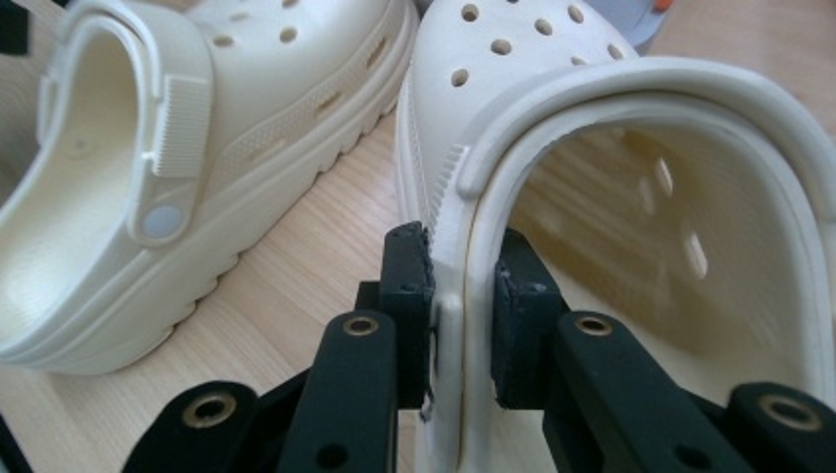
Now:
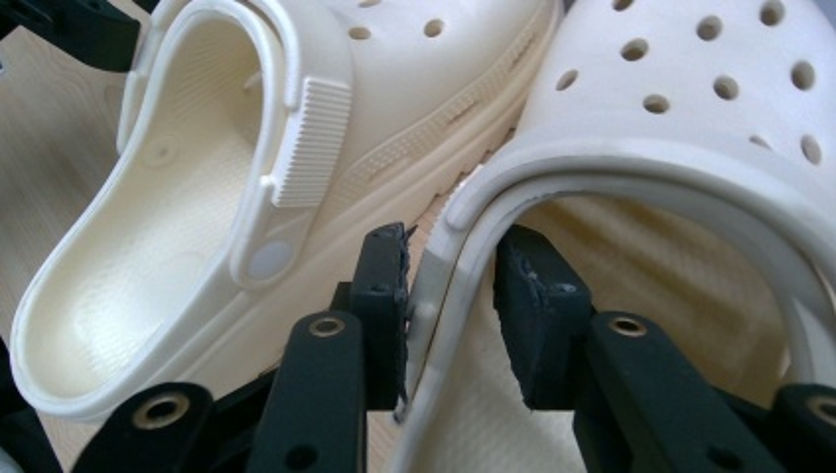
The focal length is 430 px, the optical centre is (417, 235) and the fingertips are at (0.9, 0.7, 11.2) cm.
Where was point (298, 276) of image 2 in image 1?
[194, 239]
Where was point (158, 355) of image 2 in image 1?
[74, 301]
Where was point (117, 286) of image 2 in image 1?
[46, 260]
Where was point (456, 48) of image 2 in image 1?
[310, 49]
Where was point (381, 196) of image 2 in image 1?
[265, 171]
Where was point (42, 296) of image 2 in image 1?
out of view
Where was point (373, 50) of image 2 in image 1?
[234, 53]
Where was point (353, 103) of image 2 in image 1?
[216, 95]
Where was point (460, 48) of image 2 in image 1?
[314, 49]
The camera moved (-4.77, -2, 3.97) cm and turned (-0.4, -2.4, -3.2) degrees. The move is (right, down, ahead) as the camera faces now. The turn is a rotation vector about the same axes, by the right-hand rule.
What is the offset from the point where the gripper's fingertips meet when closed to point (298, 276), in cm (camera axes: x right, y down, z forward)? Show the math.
Same point in image 1: (194, 239)
Lens distortion: small
Without the rotation = (194, 239) rotated by (0.4, 2.4, 3.2) degrees = (217, 224)
Parallax in x = 217 - 298 = -81 px
Pixels from centre = 217 - 417 = -200 px
Depth = (focal length × move right - pixels from centre × move ahead) / parallax = (430 × (-4.77) - (-200) × 3.97) / (-81) = (-2051.1 - (-794)) / (-81) = -1257.1 / (-81) = 15.5 cm
Right of the camera = (x - centre x) × depth / focal length = (298 - 417) × 15.5 / 430 = -4.3 cm
Down from the camera = (y - centre y) × depth / focal length = (276 - 235) × 15.5 / 430 = 1.5 cm
Offset = (right, down, depth) - fingertips = (-4.3, 1.5, 15.5) - (0.9, 0.7, 11.2) = (-5.2, 0.8, 4.3) cm
Between the fingers? no
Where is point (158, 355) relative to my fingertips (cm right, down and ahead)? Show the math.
Same point in image 1: (74, 301)
Lens distortion: small
Without the rotation = (74, 301) rotated by (0.4, 2.4, 3.2) degrees = (100, 278)
Parallax in y = 278 - 355 = -77 px
Pixels from centre = 278 - 235 = 43 px
Depth = (focal length × move down - pixels from centre × move ahead) / parallax = (430 × (-2) - 43 × 3.97) / (-77) = (-860 - 170.71) / (-77) = -1030.71 / (-77) = 13.4 cm
Right of the camera = (x - centre x) × depth / focal length = (158 - 417) × 13.4 / 430 = -8.1 cm
Down from the camera = (y - centre y) × depth / focal length = (355 - 235) × 13.4 / 430 = 3.7 cm
Offset = (right, down, depth) - fingertips = (-8.1, 3.7, 13.4) - (0.9, 0.7, 11.2) = (-9.0, 3.0, 2.2) cm
Between the fingers? no
